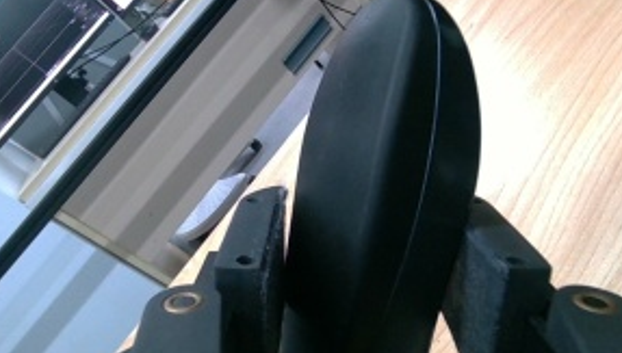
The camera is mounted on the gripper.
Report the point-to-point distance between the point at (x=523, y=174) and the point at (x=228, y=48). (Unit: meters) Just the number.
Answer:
1.35
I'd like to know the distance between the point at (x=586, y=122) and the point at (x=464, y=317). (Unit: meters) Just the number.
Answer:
0.25
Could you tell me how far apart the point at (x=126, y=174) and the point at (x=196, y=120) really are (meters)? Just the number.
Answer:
0.27
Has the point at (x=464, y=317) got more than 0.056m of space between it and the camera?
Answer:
Yep.
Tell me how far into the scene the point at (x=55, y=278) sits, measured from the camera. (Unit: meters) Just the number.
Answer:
1.34
